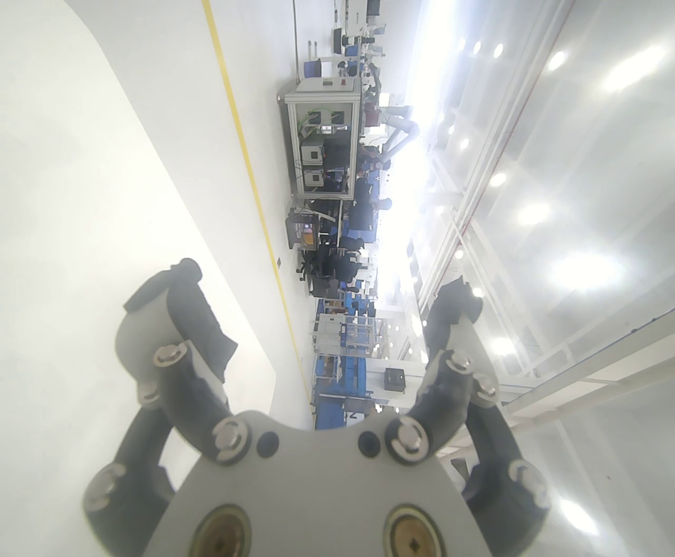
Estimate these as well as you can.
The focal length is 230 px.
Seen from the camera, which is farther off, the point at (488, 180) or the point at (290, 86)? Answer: point at (488, 180)
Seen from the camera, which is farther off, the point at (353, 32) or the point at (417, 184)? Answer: point at (417, 184)
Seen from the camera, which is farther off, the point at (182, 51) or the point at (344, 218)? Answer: point at (344, 218)
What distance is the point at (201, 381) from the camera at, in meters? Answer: 0.08
